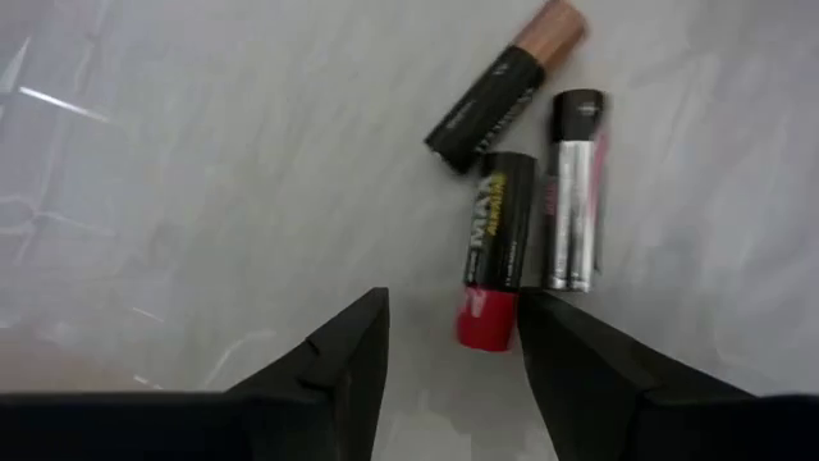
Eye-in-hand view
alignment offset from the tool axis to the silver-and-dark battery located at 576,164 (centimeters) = right 2.9 / up 3.7
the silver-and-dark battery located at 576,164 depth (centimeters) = 9.8
